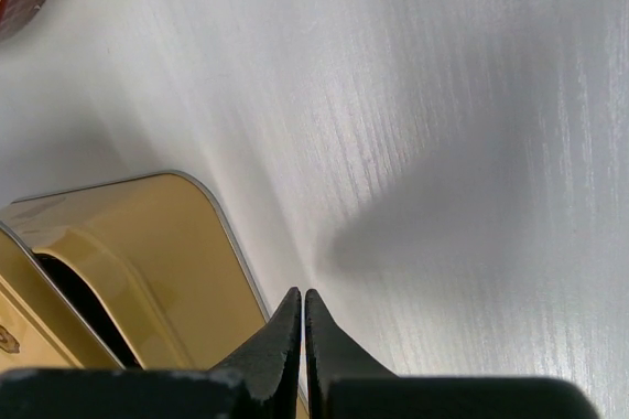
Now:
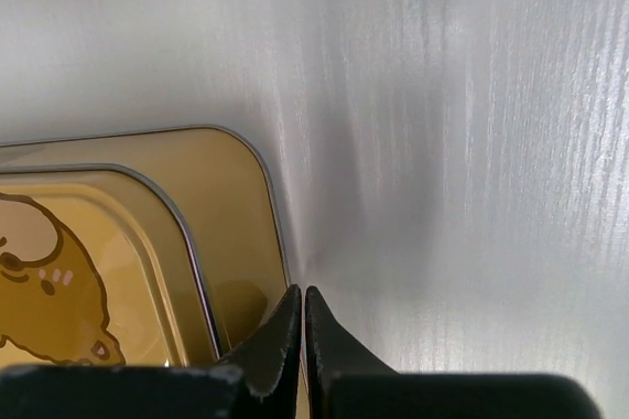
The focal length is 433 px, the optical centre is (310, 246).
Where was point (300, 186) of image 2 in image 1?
[240, 213]
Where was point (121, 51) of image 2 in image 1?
[100, 121]
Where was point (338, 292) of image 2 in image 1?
hidden
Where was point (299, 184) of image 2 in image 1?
[239, 211]
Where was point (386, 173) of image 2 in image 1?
[296, 198]
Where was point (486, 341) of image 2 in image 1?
[417, 336]
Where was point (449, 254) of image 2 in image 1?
[364, 262]
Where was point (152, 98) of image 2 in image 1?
[128, 153]
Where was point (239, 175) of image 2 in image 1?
[183, 213]
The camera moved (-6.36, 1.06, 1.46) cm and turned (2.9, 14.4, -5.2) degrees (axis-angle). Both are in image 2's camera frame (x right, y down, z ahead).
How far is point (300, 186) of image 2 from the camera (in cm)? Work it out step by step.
In image 1: (240, 213)
Lens distortion: small
Corrected for the turn = (240, 213) rotated by (-2.9, -14.4, 5.2) degrees = (124, 222)
Parallax in x = 124 - 300 = -176 px
Pixels from centre = 124 - 310 = -186 px
Depth = (focal length * move right - pixels from centre * move ahead) / parallax = (433 * (-6.36) - (-186) * 1.46) / (-176) = (-2753.88 - (-271.56)) / (-176) = -2482.32 / (-176) = 14.1 cm
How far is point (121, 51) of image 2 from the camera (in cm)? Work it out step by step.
In image 1: (100, 121)
Lens distortion: small
Corrected for the turn = (100, 121) rotated by (-2.9, -14.4, 5.2) degrees = (-37, 98)
Parallax in x = -37 - 121 = -158 px
Pixels from centre = -37 - 310 = -347 px
Depth = (focal length * move right - pixels from centre * move ahead) / parallax = (433 * (-6.36) - (-347) * 1.46) / (-158) = (-2753.88 - (-506.62)) / (-158) = -2247.26 / (-158) = 14.2 cm
